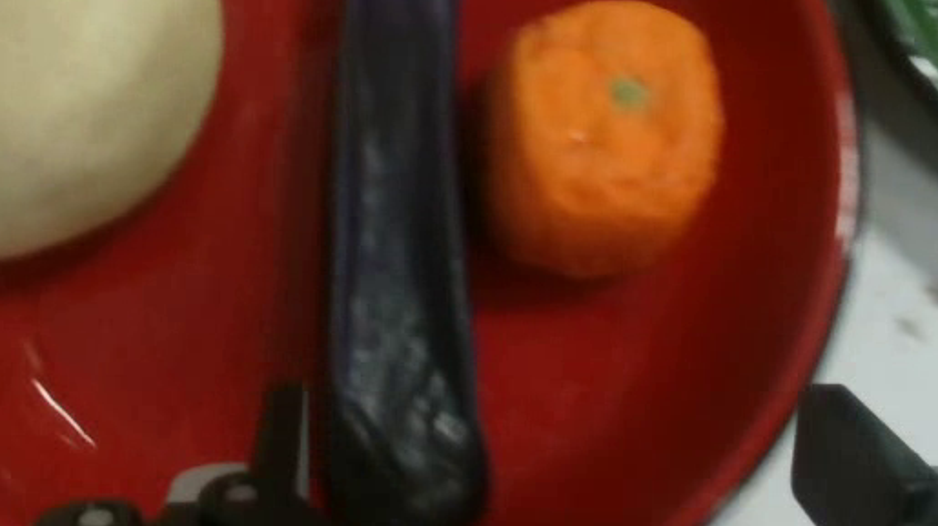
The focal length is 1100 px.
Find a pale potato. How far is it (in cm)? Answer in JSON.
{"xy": [50, 62], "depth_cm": 24.3}
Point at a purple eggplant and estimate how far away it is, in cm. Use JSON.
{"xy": [401, 217], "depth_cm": 25.0}
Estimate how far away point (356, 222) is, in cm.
25.0
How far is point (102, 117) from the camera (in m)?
0.247
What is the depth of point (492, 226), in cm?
26.4
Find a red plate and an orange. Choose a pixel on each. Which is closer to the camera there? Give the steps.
Red plate: pixel (141, 399), depth: about 28.1 cm
Orange: pixel (609, 135), depth: about 24.2 cm
Comparison: 24.2 < 28.1
Answer: orange
